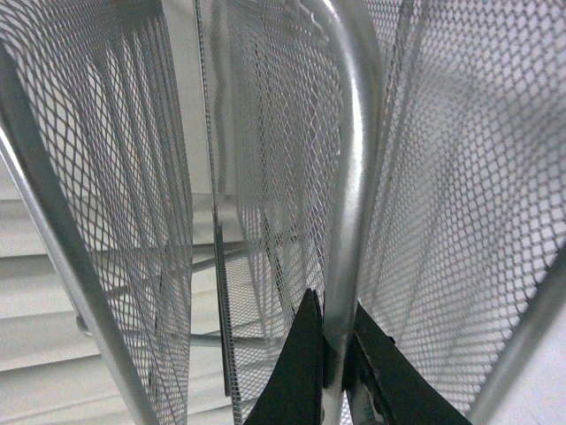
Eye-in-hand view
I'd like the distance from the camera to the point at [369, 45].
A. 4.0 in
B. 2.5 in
B.
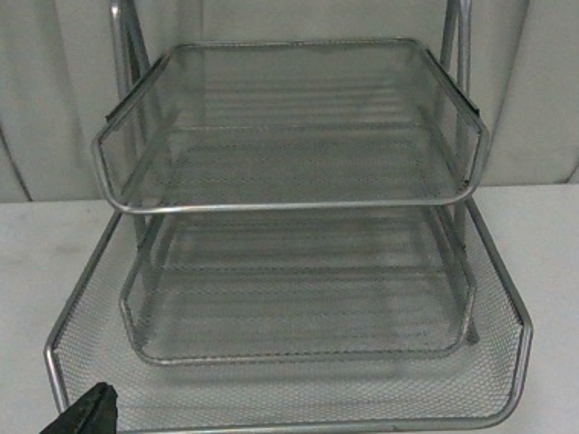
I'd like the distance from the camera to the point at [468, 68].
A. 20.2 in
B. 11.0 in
A.
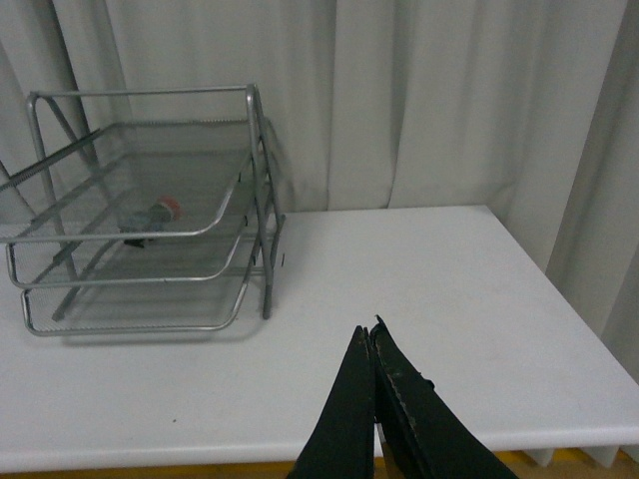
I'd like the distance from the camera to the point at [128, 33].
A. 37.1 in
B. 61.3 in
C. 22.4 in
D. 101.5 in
C.
